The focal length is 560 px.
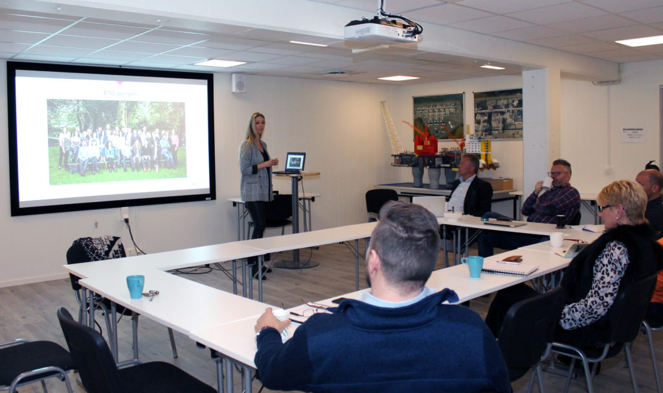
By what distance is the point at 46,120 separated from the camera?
611 centimetres

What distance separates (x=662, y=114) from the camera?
23.1 feet

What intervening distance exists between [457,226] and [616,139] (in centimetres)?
344

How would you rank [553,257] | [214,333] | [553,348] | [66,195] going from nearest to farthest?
[214,333], [553,348], [553,257], [66,195]

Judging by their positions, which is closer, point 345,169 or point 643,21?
point 643,21

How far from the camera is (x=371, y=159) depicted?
9141 mm

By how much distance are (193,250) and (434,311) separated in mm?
2839

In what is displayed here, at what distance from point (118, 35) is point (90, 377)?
3429 millimetres

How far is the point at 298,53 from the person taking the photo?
5809 mm

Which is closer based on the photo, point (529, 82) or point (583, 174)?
point (529, 82)

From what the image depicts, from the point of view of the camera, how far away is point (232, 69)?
7020 millimetres

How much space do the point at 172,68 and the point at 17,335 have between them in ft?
11.9

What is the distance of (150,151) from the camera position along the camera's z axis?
6910mm

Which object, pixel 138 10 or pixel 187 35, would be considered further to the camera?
pixel 187 35

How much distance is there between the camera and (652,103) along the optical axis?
712 cm

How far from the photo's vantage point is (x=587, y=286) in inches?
111

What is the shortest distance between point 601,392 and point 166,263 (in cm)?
269

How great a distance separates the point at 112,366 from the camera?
1944mm

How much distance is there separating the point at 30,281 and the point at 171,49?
117 inches

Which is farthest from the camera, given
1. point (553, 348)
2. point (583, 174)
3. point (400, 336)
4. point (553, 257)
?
point (583, 174)

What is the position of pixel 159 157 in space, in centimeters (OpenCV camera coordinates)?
(-214, -49, 697)

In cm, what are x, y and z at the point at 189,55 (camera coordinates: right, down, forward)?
(-147, -146, 580)

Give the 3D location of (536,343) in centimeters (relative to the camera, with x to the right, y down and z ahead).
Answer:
(85, 61, 233)
